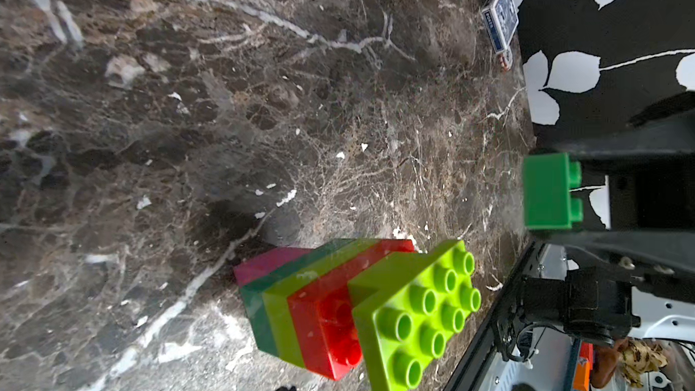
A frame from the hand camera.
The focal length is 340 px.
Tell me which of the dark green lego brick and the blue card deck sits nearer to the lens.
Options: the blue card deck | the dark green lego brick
the dark green lego brick
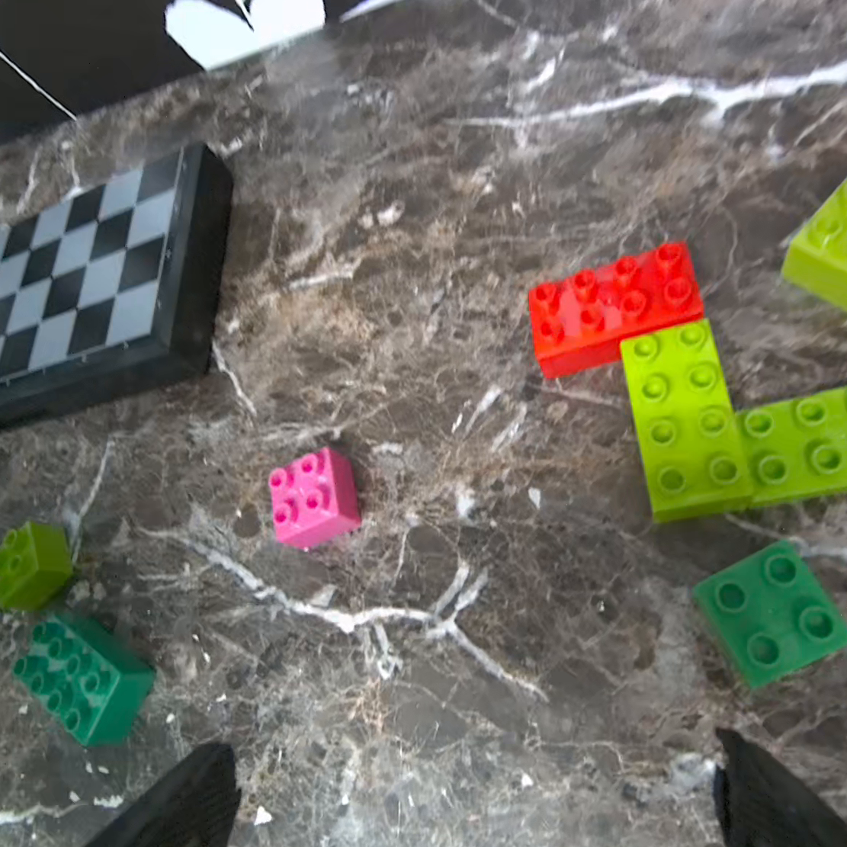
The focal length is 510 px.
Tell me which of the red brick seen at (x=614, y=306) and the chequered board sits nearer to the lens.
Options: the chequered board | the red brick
the red brick
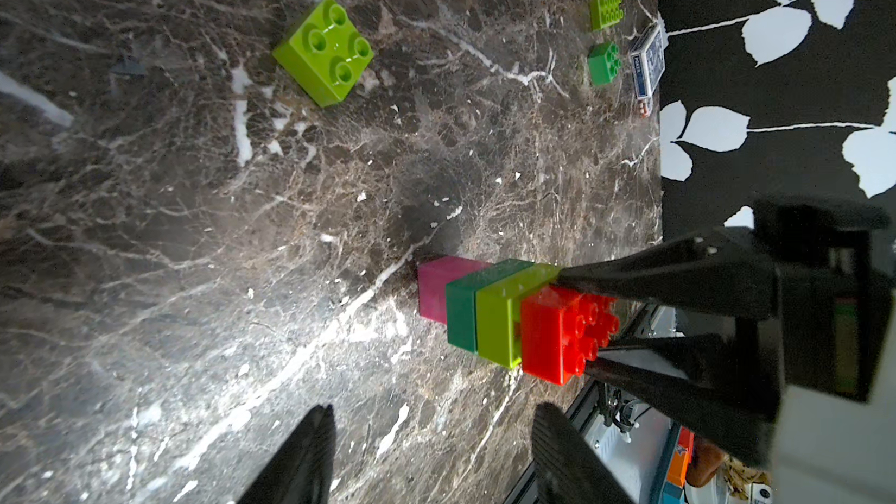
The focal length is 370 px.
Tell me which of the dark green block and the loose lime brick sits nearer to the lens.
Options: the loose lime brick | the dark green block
the loose lime brick
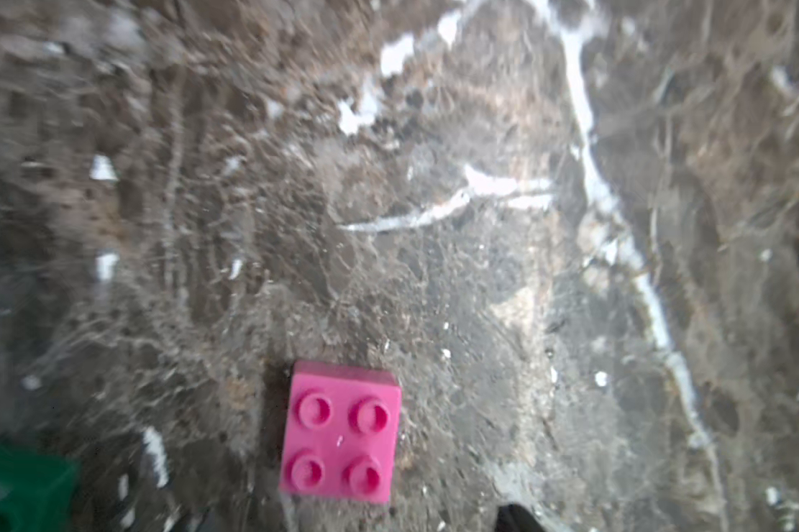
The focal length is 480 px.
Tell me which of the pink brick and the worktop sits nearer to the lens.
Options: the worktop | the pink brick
the pink brick
